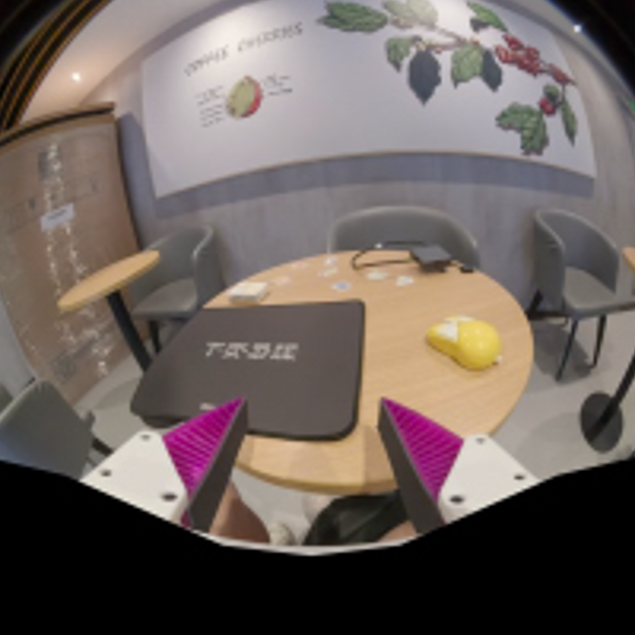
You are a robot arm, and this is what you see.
Any small yellow computer mouse in view? (yes/no)
Yes
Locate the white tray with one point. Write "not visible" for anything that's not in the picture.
not visible
